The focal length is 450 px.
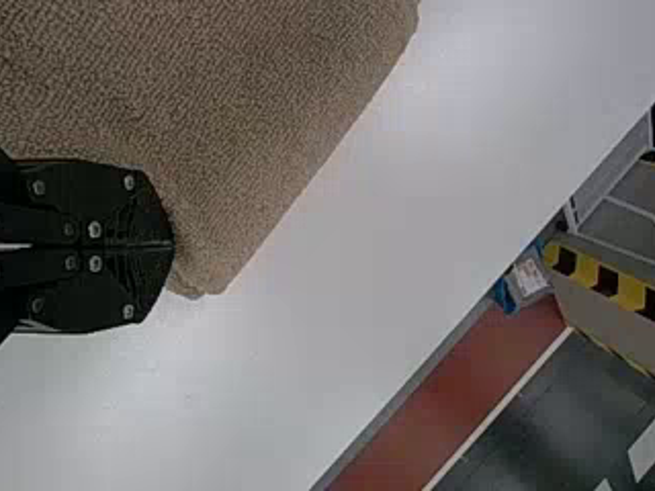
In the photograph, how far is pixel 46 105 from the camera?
0.157 m

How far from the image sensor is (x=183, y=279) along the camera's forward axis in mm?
209

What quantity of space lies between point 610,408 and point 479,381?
242.2 cm

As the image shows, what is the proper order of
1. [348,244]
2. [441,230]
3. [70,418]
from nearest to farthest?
[70,418] < [348,244] < [441,230]

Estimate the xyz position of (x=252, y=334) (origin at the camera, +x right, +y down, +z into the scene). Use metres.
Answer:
(-0.050, 0.060, 0.298)

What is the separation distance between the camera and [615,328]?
7.010 feet

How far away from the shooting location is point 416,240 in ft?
1.128

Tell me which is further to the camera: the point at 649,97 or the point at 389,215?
the point at 649,97

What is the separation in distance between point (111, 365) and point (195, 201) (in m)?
0.126

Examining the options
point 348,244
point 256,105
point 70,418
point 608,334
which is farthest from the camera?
point 608,334

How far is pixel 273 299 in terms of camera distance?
29.4 cm

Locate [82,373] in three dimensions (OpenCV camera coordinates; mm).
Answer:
(-136, 71, 244)

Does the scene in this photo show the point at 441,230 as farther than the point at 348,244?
Yes

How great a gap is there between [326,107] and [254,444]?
0.889ft

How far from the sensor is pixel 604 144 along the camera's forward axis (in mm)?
429

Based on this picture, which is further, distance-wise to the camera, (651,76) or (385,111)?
(651,76)

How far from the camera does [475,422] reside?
8.632ft

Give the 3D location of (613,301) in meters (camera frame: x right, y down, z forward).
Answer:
(1.227, 0.242, 1.914)

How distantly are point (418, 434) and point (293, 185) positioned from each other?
7.841 ft

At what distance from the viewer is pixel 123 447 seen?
0.921 ft

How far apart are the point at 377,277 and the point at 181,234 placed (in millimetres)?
181

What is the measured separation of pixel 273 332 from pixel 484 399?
8.495 feet

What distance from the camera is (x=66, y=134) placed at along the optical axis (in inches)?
6.45
